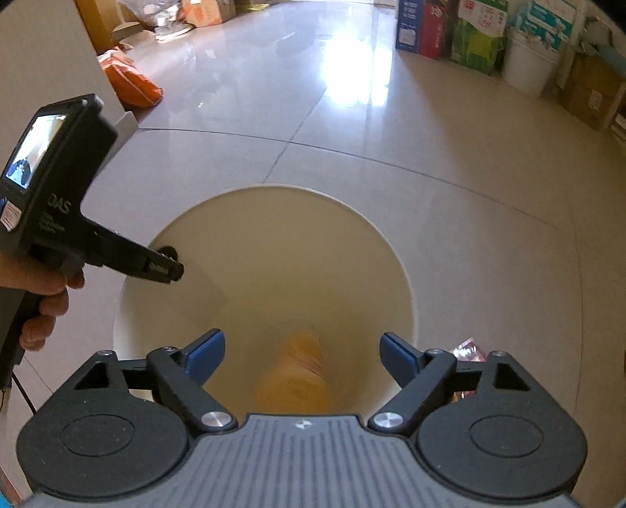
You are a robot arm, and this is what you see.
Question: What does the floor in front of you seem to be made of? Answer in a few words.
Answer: Glossy tiles

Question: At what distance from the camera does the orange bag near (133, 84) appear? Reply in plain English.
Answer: From the viewpoint of this photo, the orange bag near (133, 84) is 71.1 cm away.

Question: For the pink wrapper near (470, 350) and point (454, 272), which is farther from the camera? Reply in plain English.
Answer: Of the pink wrapper near (470, 350) and point (454, 272), the camera is farther from point (454, 272).

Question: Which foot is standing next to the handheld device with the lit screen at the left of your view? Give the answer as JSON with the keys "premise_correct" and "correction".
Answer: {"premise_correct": false, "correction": "No foot is next to the device; a hand is holding it."}

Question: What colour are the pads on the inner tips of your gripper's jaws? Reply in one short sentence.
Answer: The pads are dark blue.

